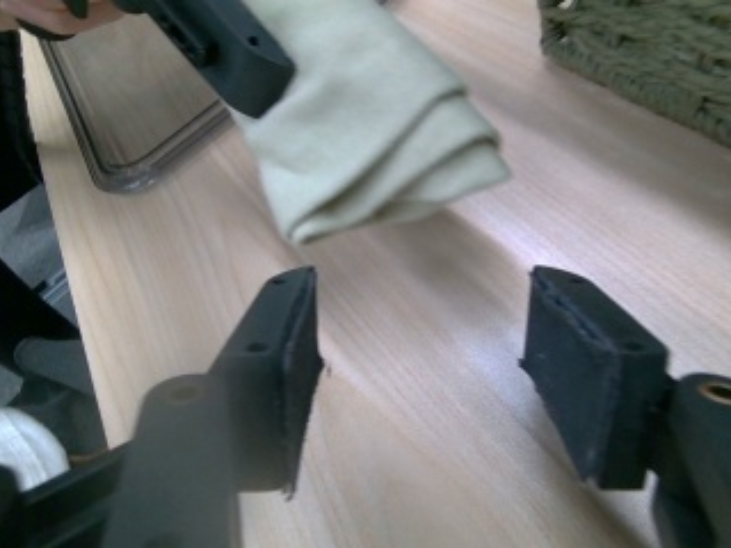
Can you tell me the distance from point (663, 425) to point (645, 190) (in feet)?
0.31

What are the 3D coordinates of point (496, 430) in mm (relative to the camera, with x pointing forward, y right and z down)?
(122, 33, 39)

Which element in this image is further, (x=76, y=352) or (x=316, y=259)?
(x=76, y=352)

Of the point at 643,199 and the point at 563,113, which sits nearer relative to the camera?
the point at 643,199

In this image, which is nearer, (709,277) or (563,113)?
(709,277)

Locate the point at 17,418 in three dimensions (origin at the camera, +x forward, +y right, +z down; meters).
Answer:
(0.267, -0.184, 0.077)

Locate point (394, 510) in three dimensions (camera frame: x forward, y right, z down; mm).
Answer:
(123, 7, 59)

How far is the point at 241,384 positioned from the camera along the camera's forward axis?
7.0cm

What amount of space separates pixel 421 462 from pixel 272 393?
0.07 metres

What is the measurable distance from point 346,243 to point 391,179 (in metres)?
0.05

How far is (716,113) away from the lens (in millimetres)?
131

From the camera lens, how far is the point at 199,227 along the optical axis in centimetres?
20.3

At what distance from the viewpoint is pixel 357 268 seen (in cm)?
16.3

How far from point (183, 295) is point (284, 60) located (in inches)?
3.96

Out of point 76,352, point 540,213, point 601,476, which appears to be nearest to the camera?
point 601,476

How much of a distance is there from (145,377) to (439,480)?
4.30 inches

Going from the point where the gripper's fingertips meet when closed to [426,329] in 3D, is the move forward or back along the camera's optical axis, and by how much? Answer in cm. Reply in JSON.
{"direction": "forward", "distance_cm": 3.1}

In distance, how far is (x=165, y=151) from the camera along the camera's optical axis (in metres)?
0.23

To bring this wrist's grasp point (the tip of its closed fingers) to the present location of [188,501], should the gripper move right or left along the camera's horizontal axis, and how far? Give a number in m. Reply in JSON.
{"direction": "left", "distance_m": 0.030}

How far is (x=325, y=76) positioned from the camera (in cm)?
12.3

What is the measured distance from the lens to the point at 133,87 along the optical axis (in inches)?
11.08

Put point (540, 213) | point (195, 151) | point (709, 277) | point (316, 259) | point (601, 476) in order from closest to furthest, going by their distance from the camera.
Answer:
1. point (601, 476)
2. point (709, 277)
3. point (540, 213)
4. point (316, 259)
5. point (195, 151)

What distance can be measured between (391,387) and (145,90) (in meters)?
0.23

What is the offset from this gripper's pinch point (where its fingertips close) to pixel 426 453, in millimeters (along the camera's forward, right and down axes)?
(14, 3, 40)

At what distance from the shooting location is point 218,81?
0.442ft

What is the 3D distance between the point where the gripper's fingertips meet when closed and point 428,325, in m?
0.03

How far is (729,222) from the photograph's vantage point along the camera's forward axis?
12.5 centimetres
